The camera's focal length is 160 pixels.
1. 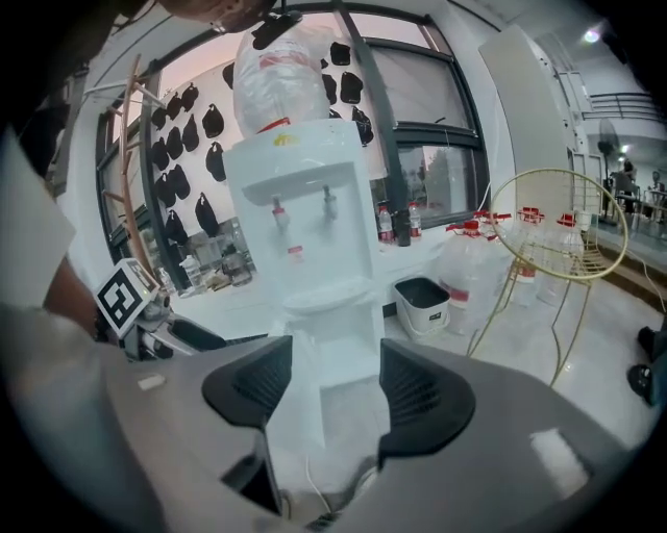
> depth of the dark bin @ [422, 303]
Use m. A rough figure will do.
0.70
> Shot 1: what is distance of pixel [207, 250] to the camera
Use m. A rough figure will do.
0.97
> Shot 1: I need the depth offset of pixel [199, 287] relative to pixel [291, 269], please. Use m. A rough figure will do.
0.41
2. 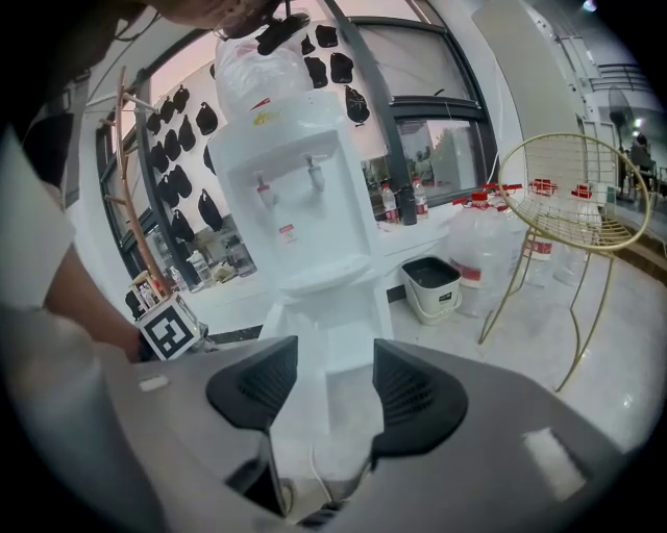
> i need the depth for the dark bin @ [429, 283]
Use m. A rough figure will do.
0.66
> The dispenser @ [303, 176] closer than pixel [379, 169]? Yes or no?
yes
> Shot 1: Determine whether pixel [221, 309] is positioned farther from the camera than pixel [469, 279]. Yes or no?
yes
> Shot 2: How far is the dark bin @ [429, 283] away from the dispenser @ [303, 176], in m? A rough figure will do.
0.67
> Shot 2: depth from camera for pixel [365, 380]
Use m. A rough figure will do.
0.51
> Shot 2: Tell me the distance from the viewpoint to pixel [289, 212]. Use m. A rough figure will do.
0.35
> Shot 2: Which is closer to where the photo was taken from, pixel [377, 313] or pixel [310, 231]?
pixel [310, 231]
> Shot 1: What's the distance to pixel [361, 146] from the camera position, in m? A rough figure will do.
0.30
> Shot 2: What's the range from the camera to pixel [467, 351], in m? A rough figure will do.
0.46
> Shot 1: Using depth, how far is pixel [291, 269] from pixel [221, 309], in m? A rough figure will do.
0.68
